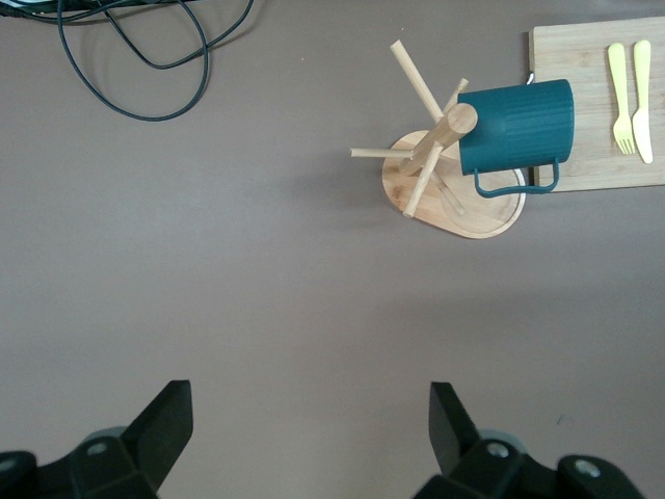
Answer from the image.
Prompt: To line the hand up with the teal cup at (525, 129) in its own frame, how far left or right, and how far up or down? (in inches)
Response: You'd move 7.0 inches right and 6.1 inches up.

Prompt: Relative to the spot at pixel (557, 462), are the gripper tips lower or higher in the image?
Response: In the image, the gripper tips appear higher than the spot at pixel (557, 462).

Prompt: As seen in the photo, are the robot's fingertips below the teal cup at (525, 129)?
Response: Yes.

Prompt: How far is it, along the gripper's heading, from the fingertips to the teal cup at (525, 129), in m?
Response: Still 0.203 meters.

